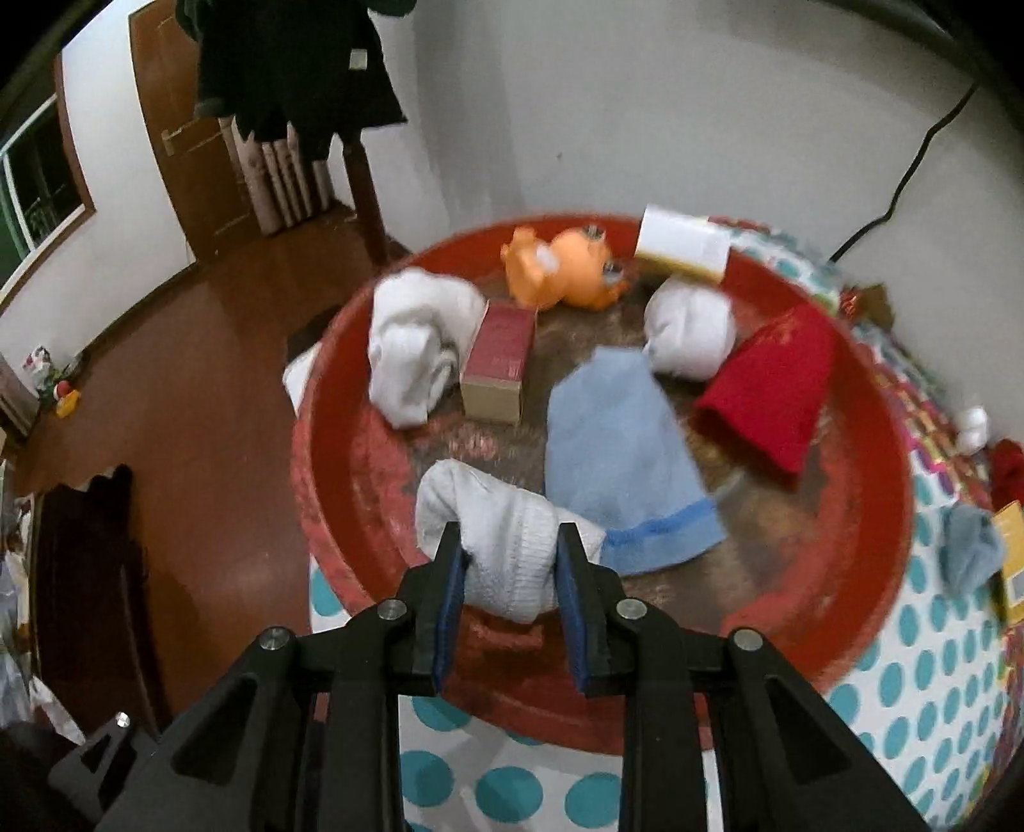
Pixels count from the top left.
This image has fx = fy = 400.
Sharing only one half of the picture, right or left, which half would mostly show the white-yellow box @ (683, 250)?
Right.
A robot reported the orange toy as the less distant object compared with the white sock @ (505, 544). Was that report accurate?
No.
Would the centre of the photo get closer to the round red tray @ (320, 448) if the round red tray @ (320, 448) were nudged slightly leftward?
No.
